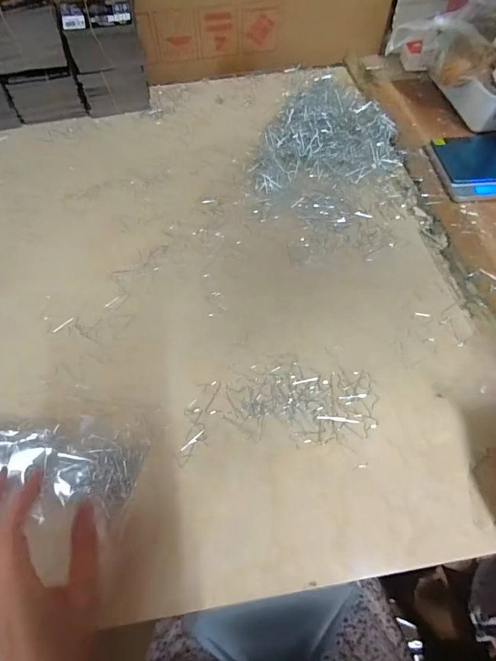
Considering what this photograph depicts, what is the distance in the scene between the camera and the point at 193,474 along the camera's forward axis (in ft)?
1.176

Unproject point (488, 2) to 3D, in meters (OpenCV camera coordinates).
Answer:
(0.387, -0.527, 0.644)

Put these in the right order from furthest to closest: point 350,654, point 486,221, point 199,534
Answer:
point 486,221 > point 350,654 > point 199,534

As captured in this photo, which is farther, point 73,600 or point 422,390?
point 422,390

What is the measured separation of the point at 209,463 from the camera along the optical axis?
364 mm

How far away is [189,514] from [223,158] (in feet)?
1.594

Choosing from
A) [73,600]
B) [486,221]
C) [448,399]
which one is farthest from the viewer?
[486,221]

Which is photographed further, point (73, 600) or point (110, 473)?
point (110, 473)

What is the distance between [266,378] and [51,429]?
214 millimetres

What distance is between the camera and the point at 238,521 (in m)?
0.338

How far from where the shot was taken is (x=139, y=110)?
2.208 ft

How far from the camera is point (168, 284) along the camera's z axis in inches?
18.54

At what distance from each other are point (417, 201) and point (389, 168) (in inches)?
2.82

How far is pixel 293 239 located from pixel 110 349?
0.861ft

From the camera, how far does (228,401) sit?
15.44 inches

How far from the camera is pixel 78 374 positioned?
1.358 feet

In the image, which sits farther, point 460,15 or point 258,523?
point 460,15

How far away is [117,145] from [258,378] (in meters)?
0.453

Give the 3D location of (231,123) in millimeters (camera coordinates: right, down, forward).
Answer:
(-27, -334, 638)

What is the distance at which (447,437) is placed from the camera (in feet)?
1.243

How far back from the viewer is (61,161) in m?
0.591

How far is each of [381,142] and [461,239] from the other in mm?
191

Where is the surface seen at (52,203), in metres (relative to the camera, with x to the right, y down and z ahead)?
(-0.268, -0.175, 0.542)
